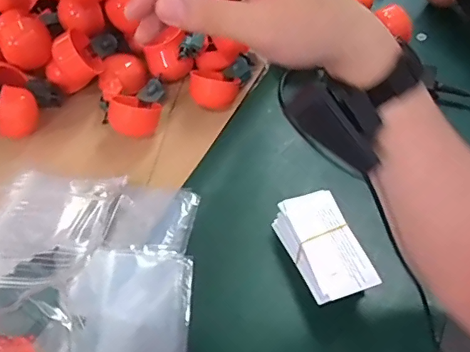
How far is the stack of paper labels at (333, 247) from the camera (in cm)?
48.7
